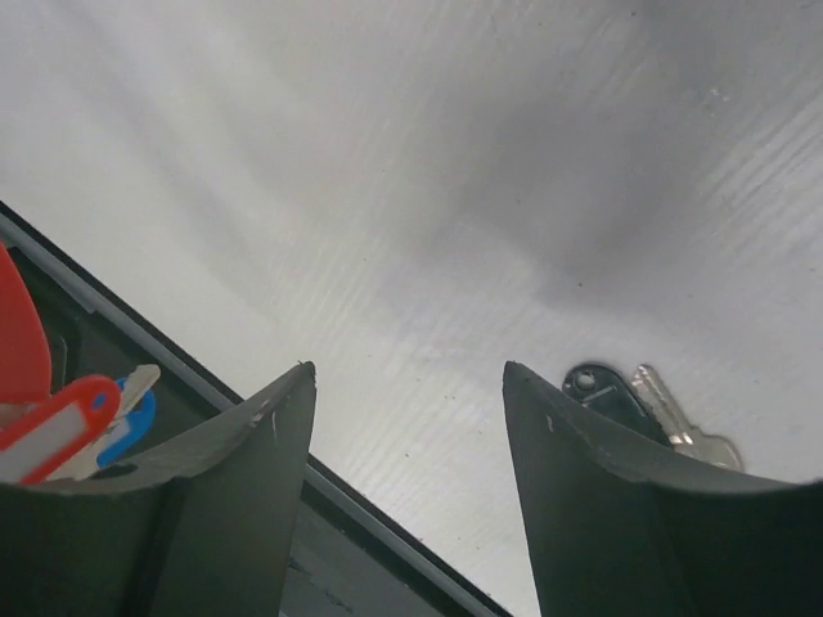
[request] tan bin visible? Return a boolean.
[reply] False
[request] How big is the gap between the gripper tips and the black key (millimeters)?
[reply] 70 millimeters
